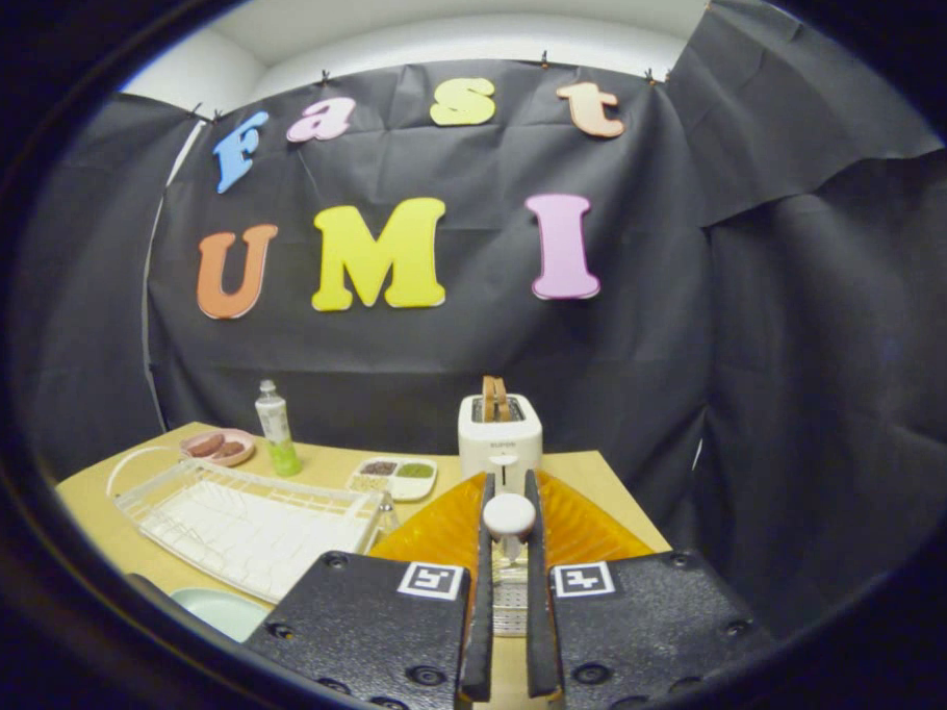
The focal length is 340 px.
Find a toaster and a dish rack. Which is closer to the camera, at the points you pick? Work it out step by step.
Toaster: pixel (496, 442), depth: about 43.5 cm
Dish rack: pixel (279, 529), depth: about 31.3 cm
Comparison: 31.3 < 43.5
Closer to the camera: dish rack
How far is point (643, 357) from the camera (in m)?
0.800
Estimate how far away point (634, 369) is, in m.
0.802
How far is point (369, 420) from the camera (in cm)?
75.5
